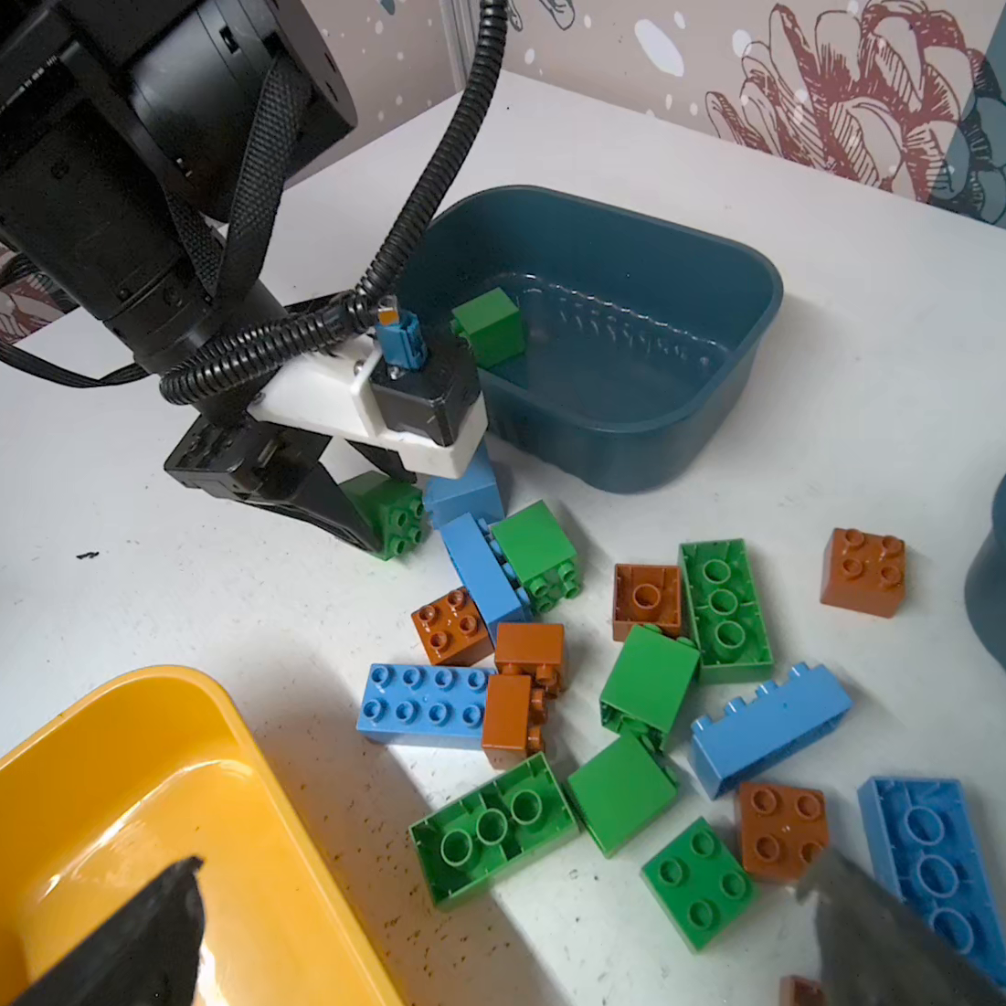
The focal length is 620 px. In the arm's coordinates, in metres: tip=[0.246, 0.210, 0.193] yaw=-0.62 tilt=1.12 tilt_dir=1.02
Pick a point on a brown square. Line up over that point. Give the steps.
Brown square: at (644, 599)
Spot straight below the gripper: (576, 978)
Gap right in the picture ~ 0.047 m
Gap up in the picture ~ 0.146 m
Picture right, in the arm's axes = (cos(yaw), sin(yaw)) = (cos(-0.62), sin(-0.62)) = (0.814, -0.581)
Picture up, in the arm's axes = (-sin(yaw), cos(yaw)) = (0.581, 0.814)
Move = gap right * picture right + gap up * picture up = 0.047 * (0.814, -0.581) + 0.146 * (0.581, 0.814) = (0.123, 0.092) m
Goal = tip + move = (0.246, 0.210) + (0.123, 0.092) = (0.369, 0.302) m
Distance to move = sqrt(0.123**2 + 0.092**2) = 0.154 m
Lined up before the move (within 0.02 m)? 0.154 >= 0.02, so no
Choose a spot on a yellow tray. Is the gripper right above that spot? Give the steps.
Yellow tray: at (144, 782)
Spot straight below the gripper: (576, 978)
Gap right in the picture ~ -0.202 m
Gap up in the picture ~ 0.077 m
Picture right, in the arm's axes = (cos(yaw), sin(yaw)) = (cos(-0.62), sin(-0.62)) = (0.814, -0.581)
Picture up, in the arm's axes = (-sin(yaw), cos(yaw)) = (0.581, 0.814)
Move = gap right * picture right + gap up * picture up = -0.202 * (0.814, -0.581) + 0.077 * (0.581, 0.814) = (-0.120, 0.180) m
Goal = tip + move = (0.246, 0.210) + (-0.120, 0.180) = (0.126, 0.390) m
Distance to move = sqrt((-0.120)**2 + 0.180**2) = 0.216 m
Lined up (within 0.02 m)? 0.216 >= 0.02, so no
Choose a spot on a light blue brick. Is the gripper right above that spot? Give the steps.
Light blue brick: at (418, 702)
Spot straight below the gripper: (576, 978)
Gap right in the picture ~ -0.065 m
Gap up in the picture ~ 0.102 m
Picture right, in the arm's axes = (cos(yaw), sin(yaw)) = (cos(-0.62), sin(-0.62)) = (0.814, -0.581)
Picture up, in the arm's axes = (-sin(yaw), cos(yaw)) = (0.581, 0.814)
Move = gap right * picture right + gap up * picture up = -0.065 * (0.814, -0.581) + 0.102 * (0.581, 0.814) = (0.006, 0.121) m
Goal = tip + move = (0.246, 0.210) + (0.006, 0.121) = (0.252, 0.331) m
Distance to move = sqrt(0.006**2 + 0.121**2) = 0.121 m
Lined up (within 0.02 m)? 0.121 >= 0.02, so no
